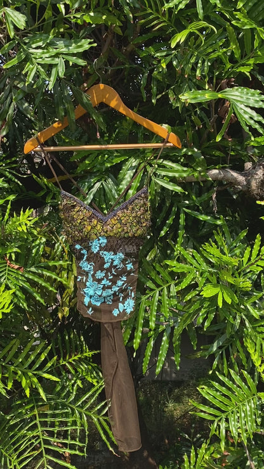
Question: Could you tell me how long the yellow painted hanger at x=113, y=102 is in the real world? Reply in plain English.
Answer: Around 0.43 m long.

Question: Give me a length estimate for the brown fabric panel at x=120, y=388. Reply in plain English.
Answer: 0.38 m.

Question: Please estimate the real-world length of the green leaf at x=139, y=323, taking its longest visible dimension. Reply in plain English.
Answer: Best guess, 0.16 m.

